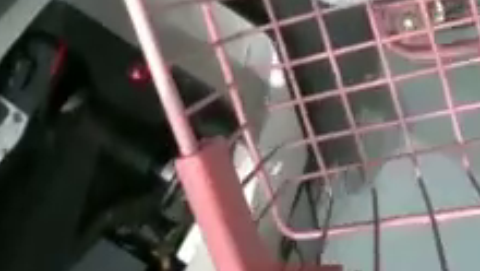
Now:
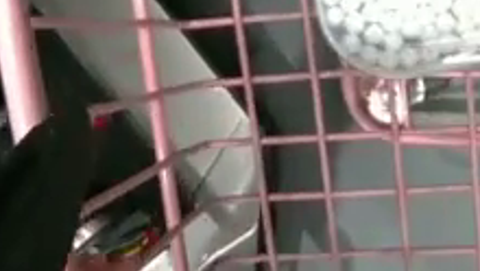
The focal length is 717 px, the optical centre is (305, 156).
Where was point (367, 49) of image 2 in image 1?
out of view
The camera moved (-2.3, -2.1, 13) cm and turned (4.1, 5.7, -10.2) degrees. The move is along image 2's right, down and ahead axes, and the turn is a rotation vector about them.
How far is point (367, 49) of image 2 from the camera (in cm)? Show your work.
Same point in image 1: out of view, so can't triangulate
Depth by eye ≈ 17.7 cm
